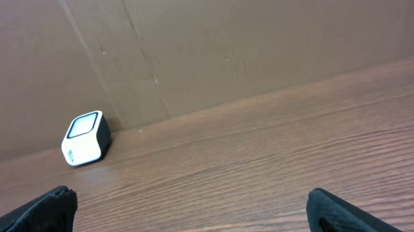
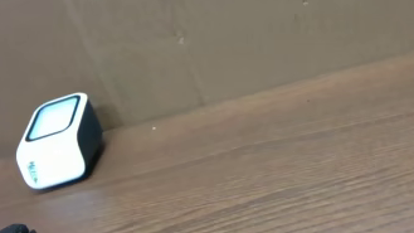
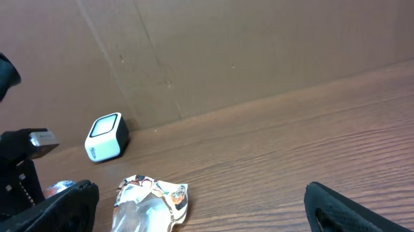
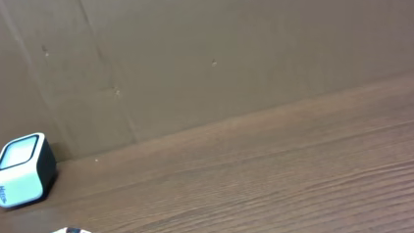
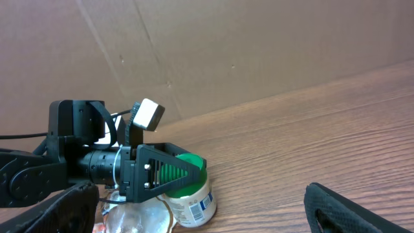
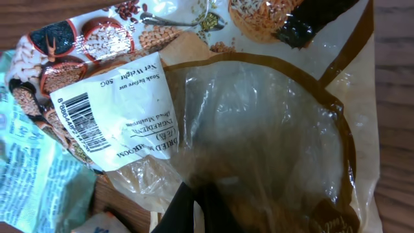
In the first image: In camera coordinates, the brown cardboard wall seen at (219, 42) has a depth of 22 inches.
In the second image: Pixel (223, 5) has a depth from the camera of 23 inches.
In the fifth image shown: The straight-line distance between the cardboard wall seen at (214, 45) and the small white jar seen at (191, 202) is 17 inches.
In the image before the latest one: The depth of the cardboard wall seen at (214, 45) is 22 inches.
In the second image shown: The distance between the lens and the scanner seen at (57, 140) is 22 inches.
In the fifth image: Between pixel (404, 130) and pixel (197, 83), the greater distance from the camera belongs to pixel (197, 83).
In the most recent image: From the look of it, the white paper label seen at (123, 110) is 4 inches from the camera.
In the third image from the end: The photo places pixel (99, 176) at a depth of 22 inches.
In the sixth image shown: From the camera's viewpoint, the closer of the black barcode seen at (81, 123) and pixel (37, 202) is the black barcode seen at (81, 123).
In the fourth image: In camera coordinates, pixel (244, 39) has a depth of 23 inches.
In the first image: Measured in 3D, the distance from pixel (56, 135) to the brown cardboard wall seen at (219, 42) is 22 inches.
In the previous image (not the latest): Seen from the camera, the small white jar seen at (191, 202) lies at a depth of 11 inches.
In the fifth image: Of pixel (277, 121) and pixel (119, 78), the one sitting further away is pixel (119, 78).
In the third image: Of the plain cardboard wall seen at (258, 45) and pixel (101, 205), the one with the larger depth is the plain cardboard wall seen at (258, 45).
